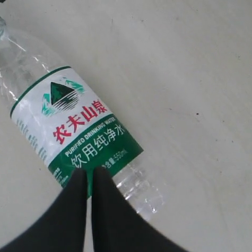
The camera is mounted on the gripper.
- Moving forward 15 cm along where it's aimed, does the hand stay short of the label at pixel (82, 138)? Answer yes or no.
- no
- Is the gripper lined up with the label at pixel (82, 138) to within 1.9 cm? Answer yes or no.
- yes
